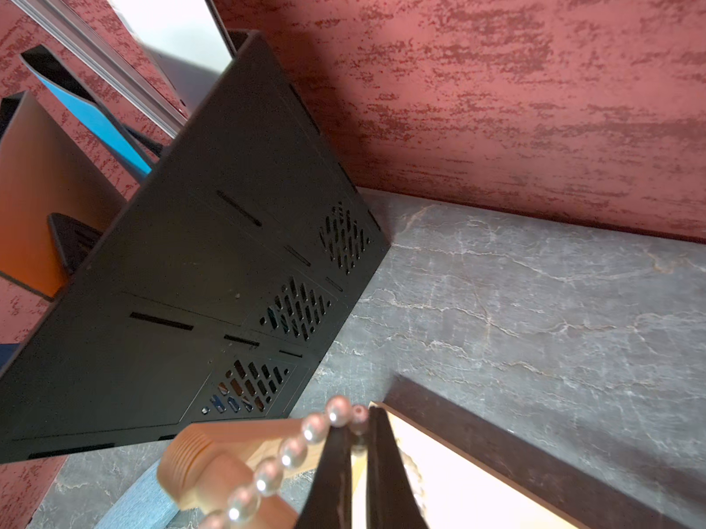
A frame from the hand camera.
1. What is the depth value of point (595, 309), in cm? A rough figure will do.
Approximately 28cm.
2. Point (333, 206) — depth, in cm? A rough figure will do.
Approximately 28cm.
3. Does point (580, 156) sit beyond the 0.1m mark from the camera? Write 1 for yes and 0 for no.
1
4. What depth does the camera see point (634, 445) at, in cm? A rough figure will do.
Approximately 24cm.
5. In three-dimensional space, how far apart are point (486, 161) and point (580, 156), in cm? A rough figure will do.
Approximately 8cm.
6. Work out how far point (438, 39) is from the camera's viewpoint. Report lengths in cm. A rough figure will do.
Approximately 22cm.
